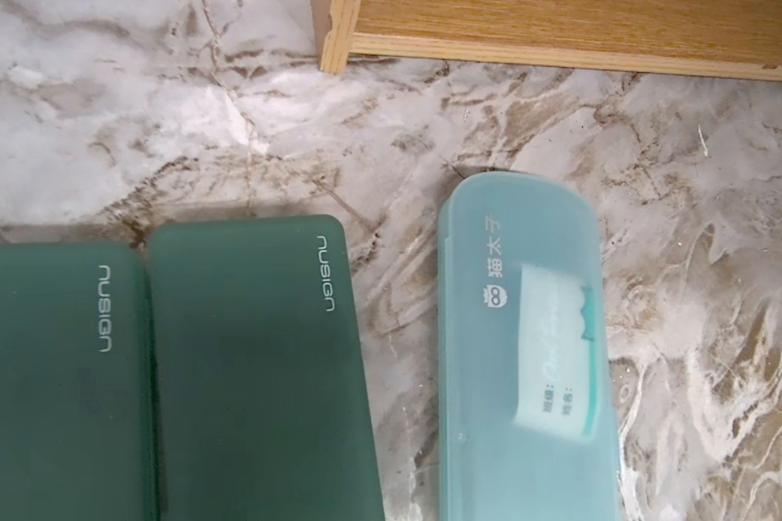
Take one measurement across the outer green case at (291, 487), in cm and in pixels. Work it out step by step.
Actual size ≈ 6.7 cm
Opposite edges: (167, 504), (378, 476)
Size in the image = sqrt((378 - 167)^2 + (504 - 476)^2) = 213 px
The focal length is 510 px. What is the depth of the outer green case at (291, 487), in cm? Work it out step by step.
Depth = focal length * actual size / size in the image = 510 * 6.7 / 213 = 16.0 cm
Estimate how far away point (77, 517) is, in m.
0.149
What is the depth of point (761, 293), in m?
0.275
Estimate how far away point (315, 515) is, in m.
0.168
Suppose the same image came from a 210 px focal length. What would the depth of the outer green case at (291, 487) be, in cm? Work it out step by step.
Depth = focal length * actual size / size in the image = 210 * 6.7 / 213 = 6.6 cm
